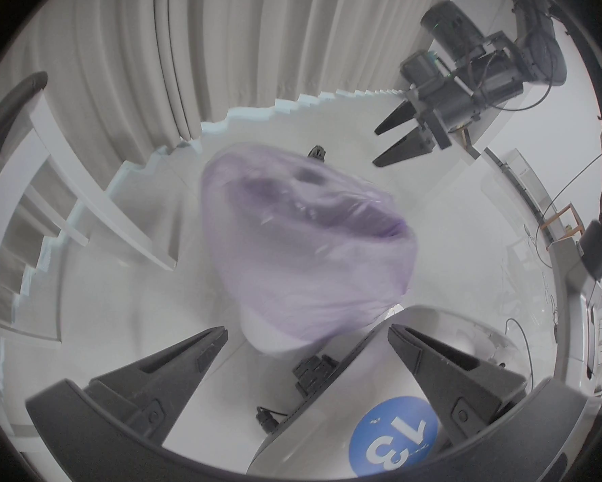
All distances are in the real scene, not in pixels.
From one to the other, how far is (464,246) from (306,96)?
1145 mm

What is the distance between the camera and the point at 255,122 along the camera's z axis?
708 millimetres

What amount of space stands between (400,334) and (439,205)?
847 millimetres

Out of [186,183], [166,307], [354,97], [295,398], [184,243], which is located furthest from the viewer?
[354,97]

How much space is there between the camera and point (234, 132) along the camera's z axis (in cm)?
64.9

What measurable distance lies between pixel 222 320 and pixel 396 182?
30.58 inches

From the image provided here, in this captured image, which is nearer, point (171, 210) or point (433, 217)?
point (171, 210)

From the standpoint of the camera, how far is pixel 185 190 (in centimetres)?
48.0

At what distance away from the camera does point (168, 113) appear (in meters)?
0.419

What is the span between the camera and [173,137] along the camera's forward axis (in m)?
0.491

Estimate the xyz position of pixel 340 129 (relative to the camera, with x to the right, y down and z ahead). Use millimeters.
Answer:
(198, -558, 786)

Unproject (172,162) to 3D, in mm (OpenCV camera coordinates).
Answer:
(-470, -289, 527)

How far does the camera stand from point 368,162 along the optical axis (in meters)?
0.690

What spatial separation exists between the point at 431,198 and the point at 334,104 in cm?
82.2

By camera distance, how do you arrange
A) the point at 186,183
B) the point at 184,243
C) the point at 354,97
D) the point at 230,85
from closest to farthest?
1. the point at 184,243
2. the point at 186,183
3. the point at 230,85
4. the point at 354,97

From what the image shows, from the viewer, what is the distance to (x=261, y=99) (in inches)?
26.75

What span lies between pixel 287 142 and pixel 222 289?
23.25 inches

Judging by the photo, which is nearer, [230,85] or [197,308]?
[197,308]

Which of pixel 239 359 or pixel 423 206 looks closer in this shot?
pixel 239 359

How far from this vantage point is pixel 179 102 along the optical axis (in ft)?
1.359

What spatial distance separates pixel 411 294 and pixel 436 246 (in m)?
0.245

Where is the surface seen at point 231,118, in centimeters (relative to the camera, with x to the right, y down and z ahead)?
(-33.4, -58.4, 70.6)

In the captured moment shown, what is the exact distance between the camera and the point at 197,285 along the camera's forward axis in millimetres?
368
